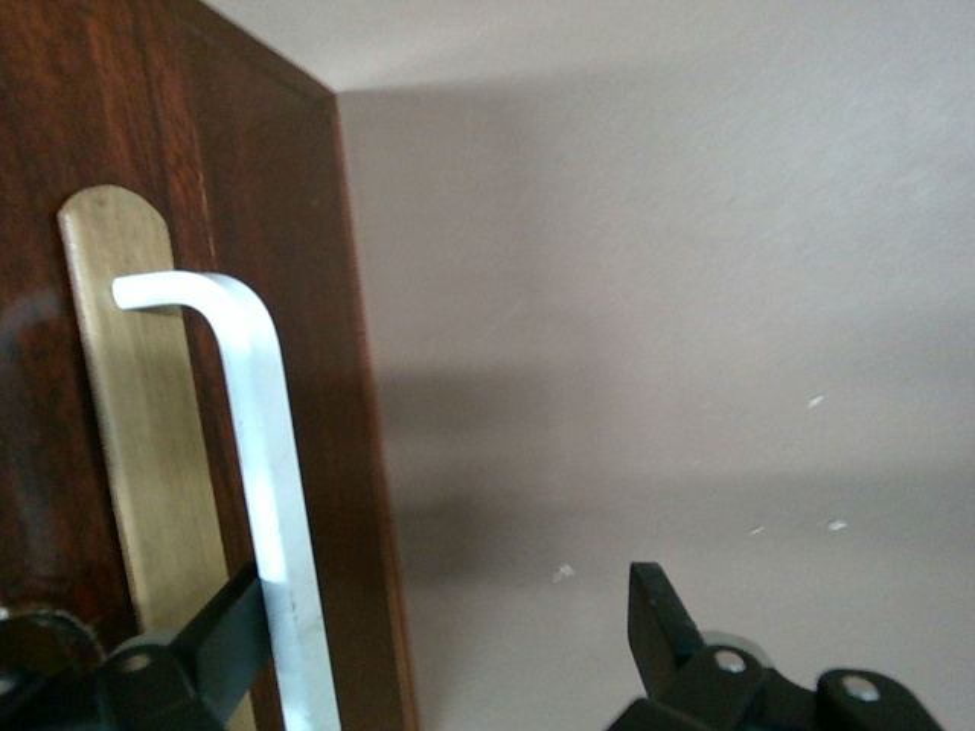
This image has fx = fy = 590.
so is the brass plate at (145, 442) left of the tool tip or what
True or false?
True

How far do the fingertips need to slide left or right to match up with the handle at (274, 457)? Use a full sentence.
The off-center distance of the handle at (274, 457) from the gripper centerline is 3.9 centimetres left.

